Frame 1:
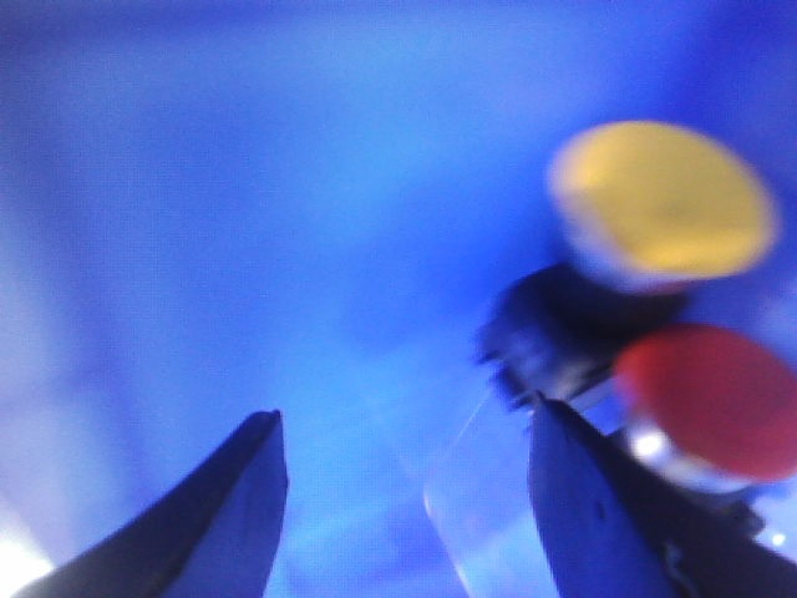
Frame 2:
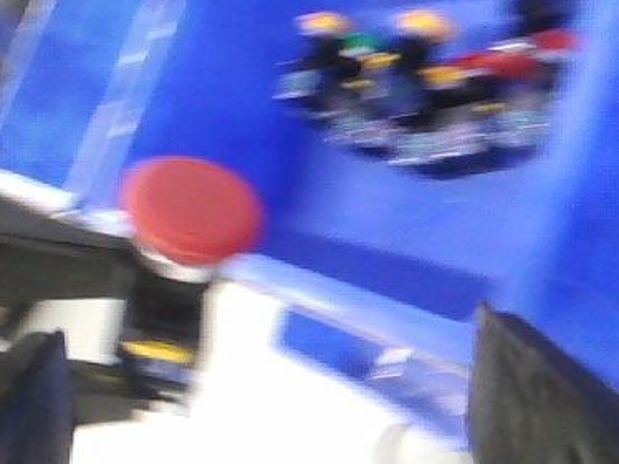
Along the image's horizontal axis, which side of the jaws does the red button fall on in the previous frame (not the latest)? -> right
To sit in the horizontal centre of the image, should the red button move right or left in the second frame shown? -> right
